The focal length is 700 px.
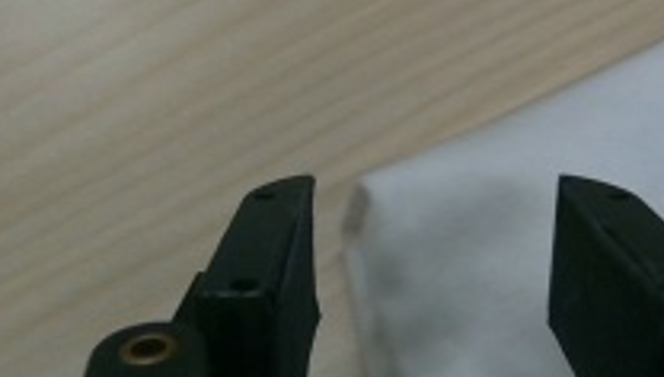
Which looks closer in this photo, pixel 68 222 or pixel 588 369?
pixel 588 369

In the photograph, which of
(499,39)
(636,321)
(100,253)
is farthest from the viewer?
(499,39)

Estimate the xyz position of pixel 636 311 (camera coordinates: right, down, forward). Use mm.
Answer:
(34, 14, 75)

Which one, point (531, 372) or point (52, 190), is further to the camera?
point (52, 190)

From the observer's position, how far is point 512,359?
136 mm

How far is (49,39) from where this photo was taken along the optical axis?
18.9 cm

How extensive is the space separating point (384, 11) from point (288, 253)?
0.392ft

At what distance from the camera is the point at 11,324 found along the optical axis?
0.149 m

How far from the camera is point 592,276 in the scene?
87mm

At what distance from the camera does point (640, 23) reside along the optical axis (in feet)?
0.597

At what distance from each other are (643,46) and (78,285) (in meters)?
0.151

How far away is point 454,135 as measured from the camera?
0.167 meters

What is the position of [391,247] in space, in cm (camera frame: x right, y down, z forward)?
(1.3, 1.3, 15.2)

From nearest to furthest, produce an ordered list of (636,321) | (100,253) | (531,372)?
(636,321) → (531,372) → (100,253)

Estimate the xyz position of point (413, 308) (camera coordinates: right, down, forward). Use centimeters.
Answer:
(1.7, 2.5, 14.5)

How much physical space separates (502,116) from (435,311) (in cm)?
5.4

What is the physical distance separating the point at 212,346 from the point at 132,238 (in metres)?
0.089

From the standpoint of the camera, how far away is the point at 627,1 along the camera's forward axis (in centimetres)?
18.6

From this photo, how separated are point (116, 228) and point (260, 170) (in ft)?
0.113

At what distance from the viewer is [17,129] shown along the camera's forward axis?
6.88 inches

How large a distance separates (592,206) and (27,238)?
124 mm

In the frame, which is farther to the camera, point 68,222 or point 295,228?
point 68,222

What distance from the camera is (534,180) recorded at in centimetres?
15.6
